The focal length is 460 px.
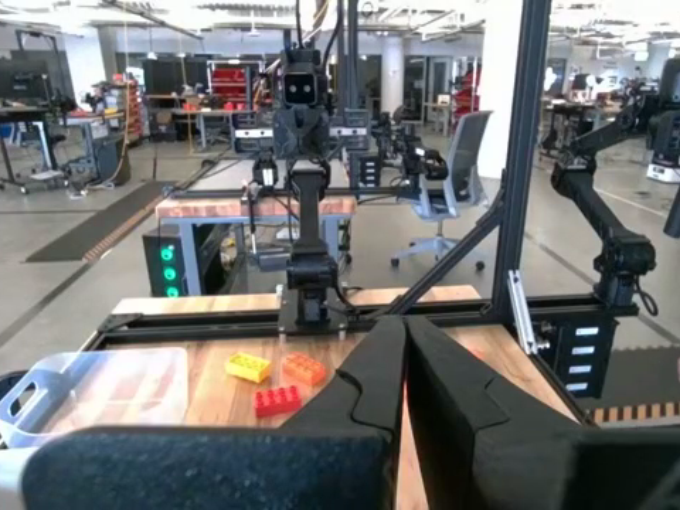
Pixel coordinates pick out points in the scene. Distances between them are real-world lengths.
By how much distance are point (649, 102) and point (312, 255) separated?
74.9 centimetres

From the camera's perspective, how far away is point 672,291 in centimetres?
296.9

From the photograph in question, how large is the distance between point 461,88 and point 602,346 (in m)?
4.429

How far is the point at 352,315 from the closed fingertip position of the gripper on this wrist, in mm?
747

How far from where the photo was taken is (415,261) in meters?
3.270

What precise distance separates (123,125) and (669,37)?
19.219 feet

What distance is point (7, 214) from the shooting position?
4.563m

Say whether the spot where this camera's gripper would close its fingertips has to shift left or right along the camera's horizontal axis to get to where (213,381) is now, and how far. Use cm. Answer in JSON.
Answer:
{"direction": "left", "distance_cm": 20.9}

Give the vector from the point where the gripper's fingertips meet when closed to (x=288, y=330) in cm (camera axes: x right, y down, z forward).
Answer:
(-10.6, 11.2, 69.8)

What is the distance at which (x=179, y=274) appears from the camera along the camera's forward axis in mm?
2613

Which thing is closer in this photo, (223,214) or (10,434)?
(10,434)

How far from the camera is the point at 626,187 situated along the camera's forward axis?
4831 mm

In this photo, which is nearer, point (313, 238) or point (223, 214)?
point (313, 238)

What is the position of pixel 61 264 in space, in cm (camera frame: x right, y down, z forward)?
(-198.5, 6.6, 338.6)

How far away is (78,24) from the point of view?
16.607ft

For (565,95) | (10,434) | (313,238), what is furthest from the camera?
(565,95)

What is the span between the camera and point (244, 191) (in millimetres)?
1859

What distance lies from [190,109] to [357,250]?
2907 mm

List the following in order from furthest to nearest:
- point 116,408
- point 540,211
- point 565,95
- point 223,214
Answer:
point 565,95
point 540,211
point 223,214
point 116,408

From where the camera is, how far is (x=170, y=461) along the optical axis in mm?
36

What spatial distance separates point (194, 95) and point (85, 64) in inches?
48.74

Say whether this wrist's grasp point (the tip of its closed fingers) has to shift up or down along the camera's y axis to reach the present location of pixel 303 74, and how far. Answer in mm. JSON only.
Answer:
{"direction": "up", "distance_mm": 254}

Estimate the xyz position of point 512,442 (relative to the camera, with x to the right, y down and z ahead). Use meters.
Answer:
(0.021, 0.022, 0.053)

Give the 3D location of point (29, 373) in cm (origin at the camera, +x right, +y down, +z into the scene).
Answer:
(-39.8, 15.2, 60.7)

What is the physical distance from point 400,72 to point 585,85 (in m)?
2.014

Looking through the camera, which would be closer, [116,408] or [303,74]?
[303,74]

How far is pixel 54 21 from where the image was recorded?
5042 mm
